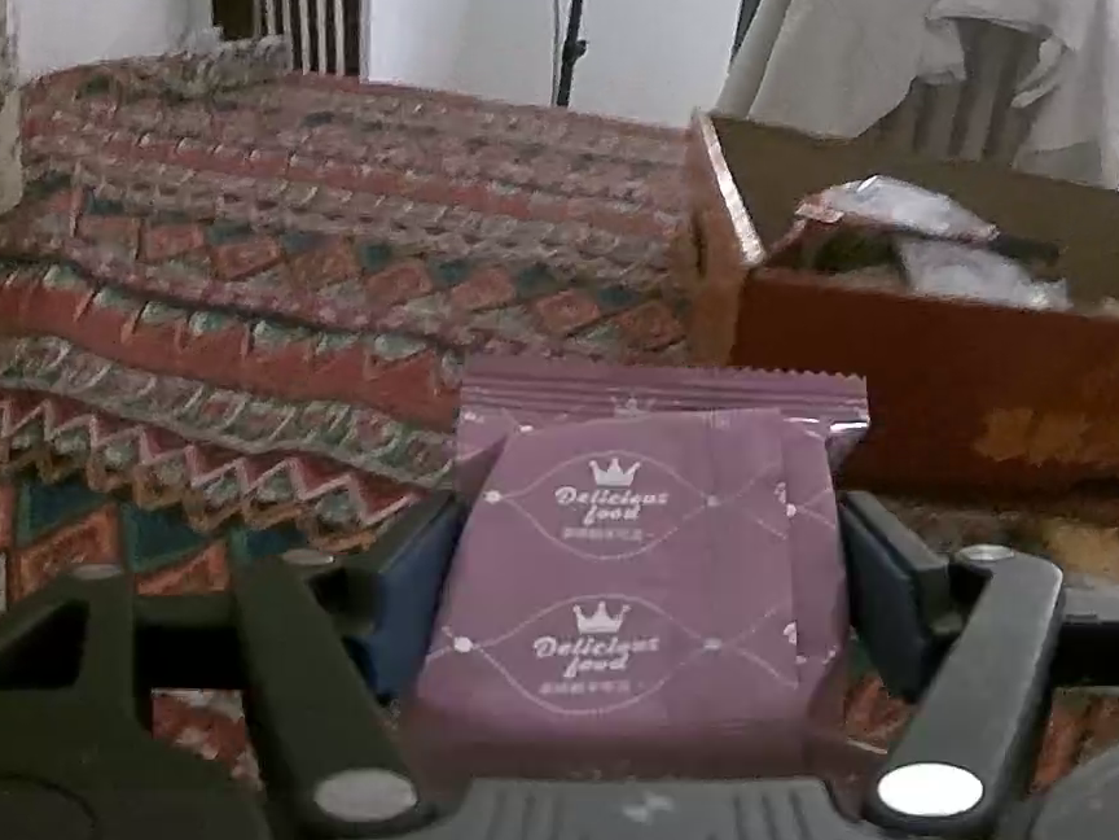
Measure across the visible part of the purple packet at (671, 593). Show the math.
Real span: about 4.5 cm
Edges: (445, 595), (796, 592)
Apparent span = sqrt((796 - 445)^2 + (595 - 592)^2) = 351 px
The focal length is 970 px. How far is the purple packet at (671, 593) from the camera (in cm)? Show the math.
Depth = focal length * real span / apparent span = 970 * 4.5 / 351 = 12.4 cm
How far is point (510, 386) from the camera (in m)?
0.159
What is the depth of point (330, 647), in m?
0.080
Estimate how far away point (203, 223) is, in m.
0.426
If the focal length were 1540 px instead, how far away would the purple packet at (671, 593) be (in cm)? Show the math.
Depth = focal length * real span / apparent span = 1540 * 4.5 / 351 = 19.7 cm
